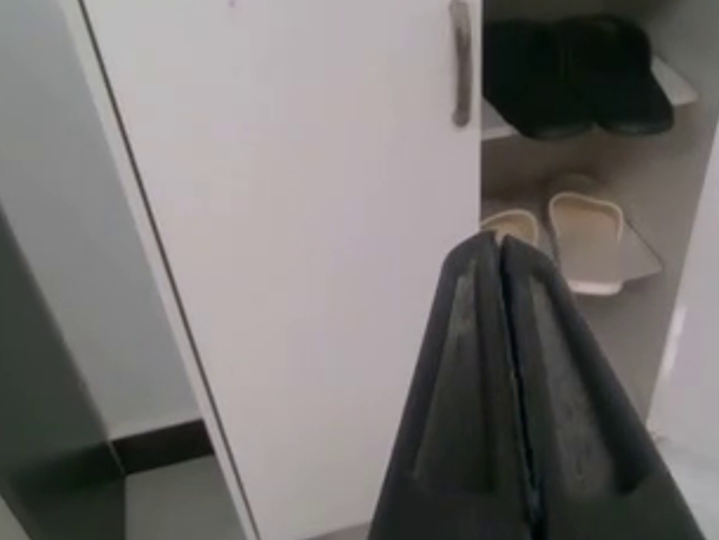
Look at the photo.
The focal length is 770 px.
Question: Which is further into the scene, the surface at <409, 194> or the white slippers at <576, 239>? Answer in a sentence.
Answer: The white slippers at <576, 239> are further away.

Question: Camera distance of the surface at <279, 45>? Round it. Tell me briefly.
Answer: Roughly 56 cm.

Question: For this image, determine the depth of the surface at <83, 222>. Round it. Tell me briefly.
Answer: Depth: 98 cm.

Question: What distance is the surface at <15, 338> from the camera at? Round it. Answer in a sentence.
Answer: I'd say 91 cm.

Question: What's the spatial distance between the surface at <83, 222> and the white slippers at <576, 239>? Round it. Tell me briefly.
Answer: Around 59 cm, point to point.

